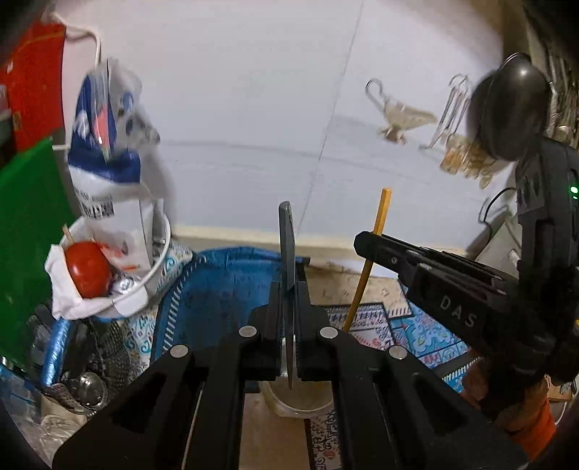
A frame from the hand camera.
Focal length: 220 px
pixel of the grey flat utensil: <287, 231>
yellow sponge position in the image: Not found.
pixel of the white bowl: <156, 260>
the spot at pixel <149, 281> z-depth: 8.8 inches.
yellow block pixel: Not in this picture.
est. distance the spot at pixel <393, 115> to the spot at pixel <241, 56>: 8.5 inches.
